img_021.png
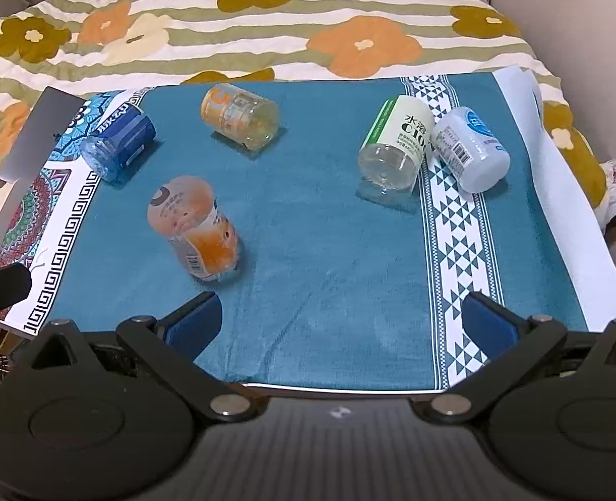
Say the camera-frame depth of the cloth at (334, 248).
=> 351 mm from the camera.
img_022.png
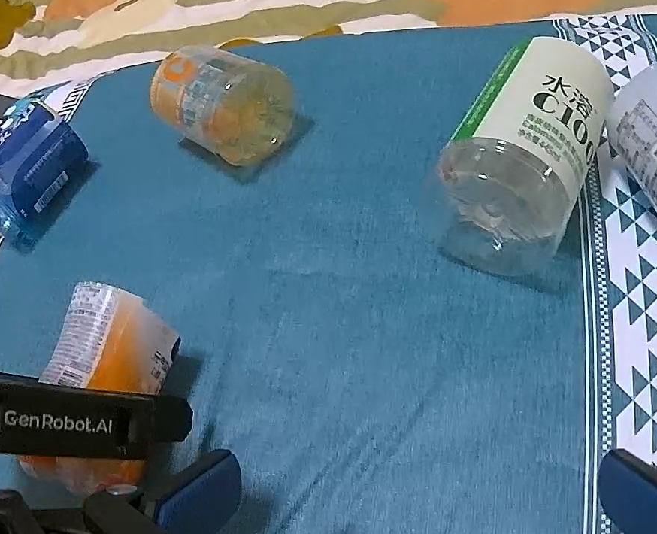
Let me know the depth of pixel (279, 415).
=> About 236 mm.
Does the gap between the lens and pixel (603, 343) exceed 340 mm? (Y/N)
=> N
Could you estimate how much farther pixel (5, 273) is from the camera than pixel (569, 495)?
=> by 168 mm
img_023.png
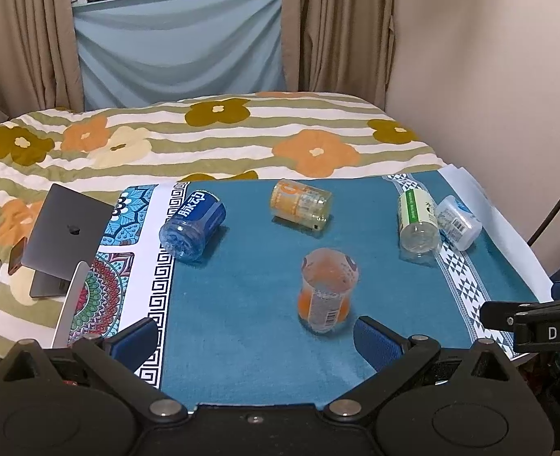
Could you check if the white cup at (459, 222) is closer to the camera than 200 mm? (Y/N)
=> N
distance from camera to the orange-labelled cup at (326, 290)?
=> It's roughly 280 mm from the lens.
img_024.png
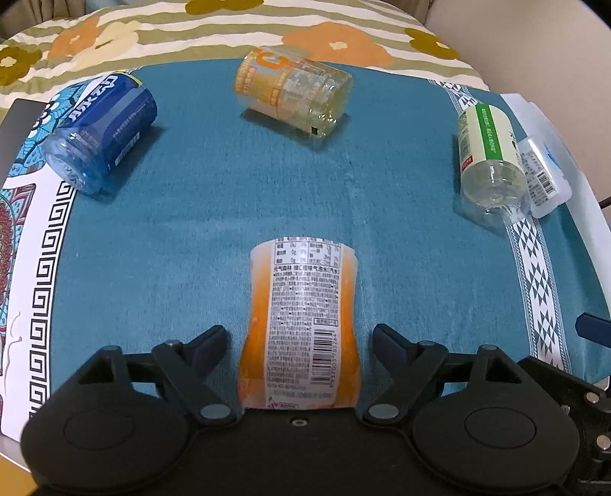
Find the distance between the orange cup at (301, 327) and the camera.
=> That's 117 mm.
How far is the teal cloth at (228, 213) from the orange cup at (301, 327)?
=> 107 mm or so.
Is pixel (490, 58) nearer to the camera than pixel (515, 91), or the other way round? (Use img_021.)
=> Pixel (515, 91) is nearer.
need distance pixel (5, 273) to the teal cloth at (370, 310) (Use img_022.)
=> I get 270 mm.
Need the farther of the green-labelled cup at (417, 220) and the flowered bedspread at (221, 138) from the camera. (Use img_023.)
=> The flowered bedspread is deeper.
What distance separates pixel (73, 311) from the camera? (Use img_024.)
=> Around 152 mm.
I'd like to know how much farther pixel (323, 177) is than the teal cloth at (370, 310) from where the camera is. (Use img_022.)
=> by 54 mm
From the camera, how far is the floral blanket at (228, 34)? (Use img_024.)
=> Roughly 541 mm.
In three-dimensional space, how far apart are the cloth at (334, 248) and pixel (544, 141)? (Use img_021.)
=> Close to 246 mm.
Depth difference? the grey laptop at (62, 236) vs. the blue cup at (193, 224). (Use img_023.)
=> The grey laptop at (62, 236) is farther by 201 mm.
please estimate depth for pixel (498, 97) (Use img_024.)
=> About 311 mm.
